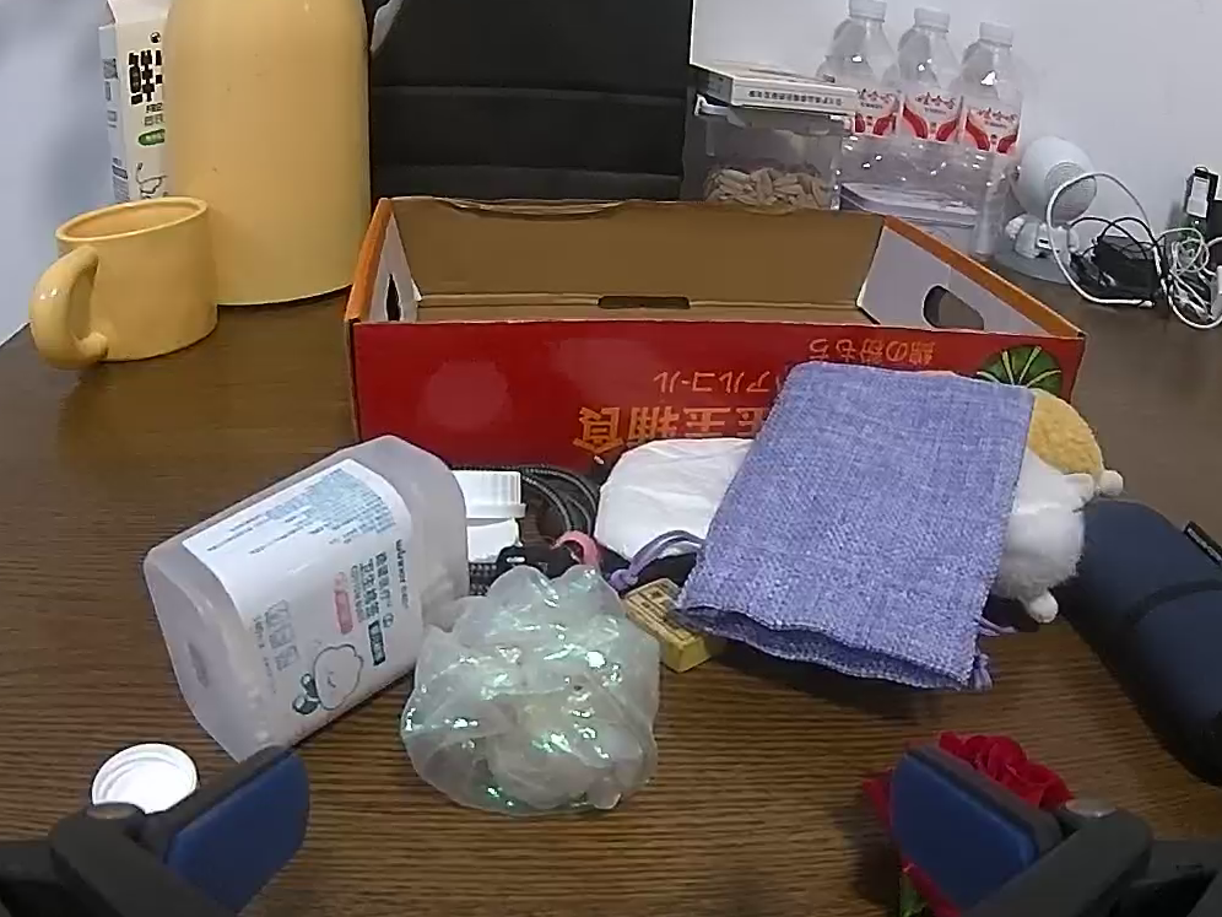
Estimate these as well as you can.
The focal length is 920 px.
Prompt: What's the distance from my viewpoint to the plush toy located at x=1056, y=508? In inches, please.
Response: About 10.9 inches.

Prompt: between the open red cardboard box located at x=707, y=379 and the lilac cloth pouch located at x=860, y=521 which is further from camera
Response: The open red cardboard box is further away.

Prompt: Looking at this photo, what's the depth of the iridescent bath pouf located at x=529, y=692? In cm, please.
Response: Maybe 20.4 centimetres.

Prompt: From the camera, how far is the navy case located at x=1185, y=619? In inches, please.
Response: The navy case located at x=1185, y=619 sits about 10.3 inches away.

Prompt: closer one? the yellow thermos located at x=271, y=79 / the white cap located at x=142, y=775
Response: The white cap, it seems.

